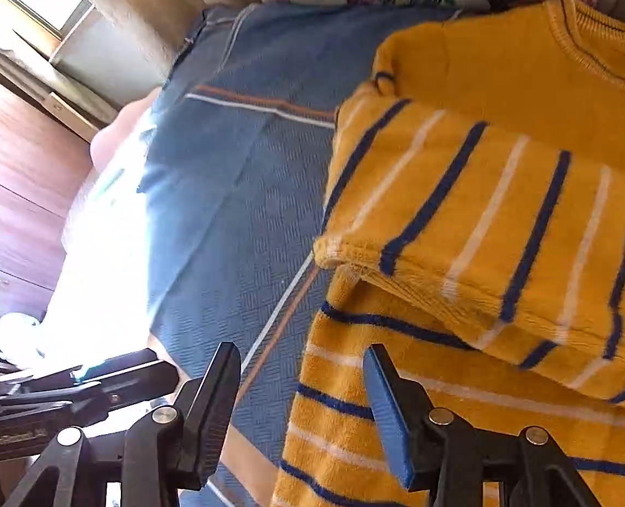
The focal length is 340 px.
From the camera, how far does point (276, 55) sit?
10.04 inches

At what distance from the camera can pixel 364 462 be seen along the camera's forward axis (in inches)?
4.65

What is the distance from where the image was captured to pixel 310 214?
0.665ft

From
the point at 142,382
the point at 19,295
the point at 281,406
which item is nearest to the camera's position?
the point at 142,382

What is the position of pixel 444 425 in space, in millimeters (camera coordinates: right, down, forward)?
(33, 42, 70)

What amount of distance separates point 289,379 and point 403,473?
0.368 feet

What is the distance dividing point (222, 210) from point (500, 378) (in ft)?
0.674

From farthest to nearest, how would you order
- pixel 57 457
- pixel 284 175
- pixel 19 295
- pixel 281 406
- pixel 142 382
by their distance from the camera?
pixel 19 295 > pixel 284 175 > pixel 281 406 > pixel 142 382 > pixel 57 457

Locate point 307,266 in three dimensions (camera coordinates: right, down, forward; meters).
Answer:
(-0.003, 0.008, 0.190)

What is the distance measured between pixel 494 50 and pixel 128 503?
0.843ft

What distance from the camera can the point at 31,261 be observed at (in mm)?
1122

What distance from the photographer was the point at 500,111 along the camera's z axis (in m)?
0.151

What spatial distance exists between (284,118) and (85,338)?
0.272 meters

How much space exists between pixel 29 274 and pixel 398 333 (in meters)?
1.654

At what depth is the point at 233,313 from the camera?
0.200 metres

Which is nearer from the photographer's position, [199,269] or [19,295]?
[199,269]

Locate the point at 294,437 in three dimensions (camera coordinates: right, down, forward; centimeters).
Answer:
(-0.7, 8.4, 13.6)

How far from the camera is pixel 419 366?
13.1 cm

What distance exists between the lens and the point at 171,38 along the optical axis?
1.123ft

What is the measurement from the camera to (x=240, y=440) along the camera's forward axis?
6.52 inches

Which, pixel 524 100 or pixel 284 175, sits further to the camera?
pixel 284 175

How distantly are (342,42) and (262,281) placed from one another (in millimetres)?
198

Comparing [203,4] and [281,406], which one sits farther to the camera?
[203,4]
